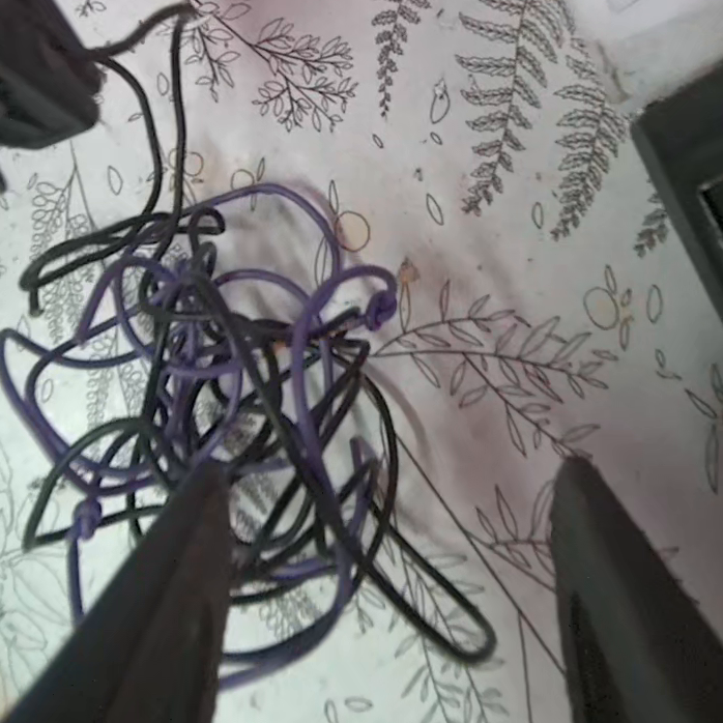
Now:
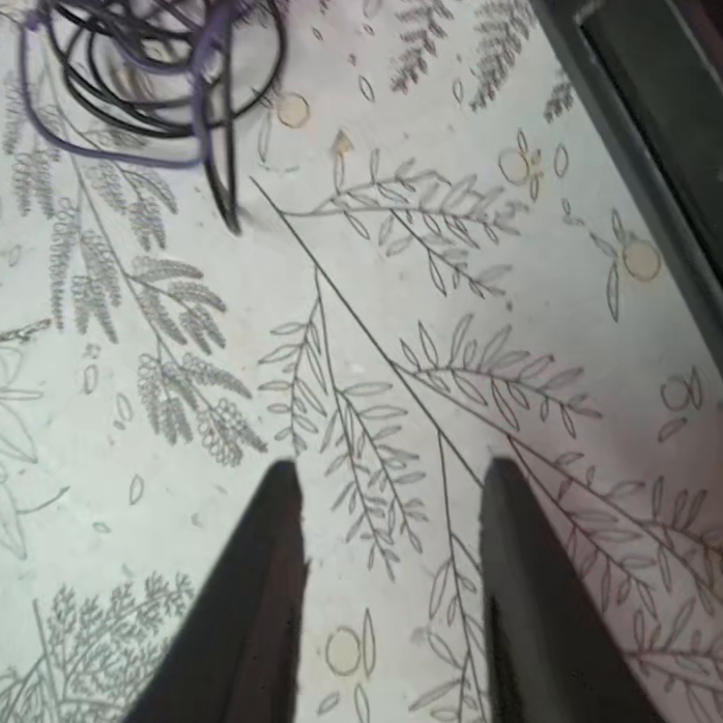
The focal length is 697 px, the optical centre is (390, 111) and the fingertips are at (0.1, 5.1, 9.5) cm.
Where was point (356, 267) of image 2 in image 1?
[425, 419]
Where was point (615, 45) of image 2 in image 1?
out of view
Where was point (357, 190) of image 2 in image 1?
[425, 328]
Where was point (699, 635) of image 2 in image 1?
out of view
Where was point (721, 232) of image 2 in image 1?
out of view
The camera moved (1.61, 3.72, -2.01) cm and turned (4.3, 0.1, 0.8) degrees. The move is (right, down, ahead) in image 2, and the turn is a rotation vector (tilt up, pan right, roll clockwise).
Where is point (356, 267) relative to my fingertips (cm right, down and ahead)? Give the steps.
Same point in image 1: (425, 419)
Lens distortion: small
Corrected for the turn = (425, 419) rotated by (-4.3, -0.1, -0.8) degrees = (430, 483)
Disparity in y = 483 - 267 = 216 px
Pixels from centre = 483 - 111 = 372 px
Depth = (focal length * move down - pixels from centre * move ahead) / disparity = (697 * 3.72 - 372 * (-2.01)) / 216 = (2592.84 - (-747.72)) / 216 = 3340.56 / 216 = 15.5 cm
Right of the camera ≈ -0.7 cm
Down from the camera ≈ 3.2 cm
Offset = (right, down, depth) - fingertips = (-0.7, 3.2, 15.5) - (0.1, 5.1, 9.5) = (-0.8, -1.9, 6.0) cm
Between the fingers? no
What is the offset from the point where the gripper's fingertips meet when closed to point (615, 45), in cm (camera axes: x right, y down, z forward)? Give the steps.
Same point in image 1: out of view, so can't triangulate
Depth ≈ 13.4 cm
Right of the camera = (x - centre x) * depth / focal length = (615 - 390) * 13.4 / 697 = 4.3 cm
Down from the camera = (y - centre y) * depth / focal length = (45 - 111) * 13.4 / 697 = -1.3 cm
Offset = (right, down, depth) - fingertips = (4.3, -1.3, 13.4) - (0.1, 5.1, 9.5) = (4.2, -6.4, 3.9) cm
Between the fingers? no
